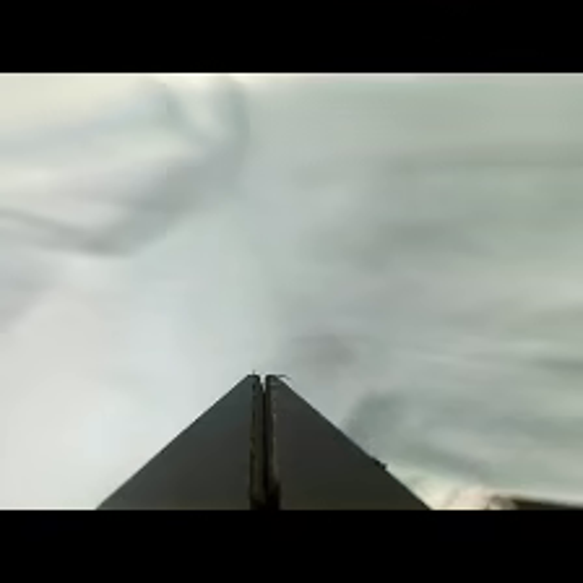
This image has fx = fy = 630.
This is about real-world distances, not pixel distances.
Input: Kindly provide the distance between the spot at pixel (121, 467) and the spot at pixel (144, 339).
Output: 0.053 meters
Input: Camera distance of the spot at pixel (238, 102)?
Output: 0.247 meters
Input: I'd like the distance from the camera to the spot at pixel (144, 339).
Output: 0.242 meters
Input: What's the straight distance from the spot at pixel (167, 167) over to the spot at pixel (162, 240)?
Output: 0.027 meters
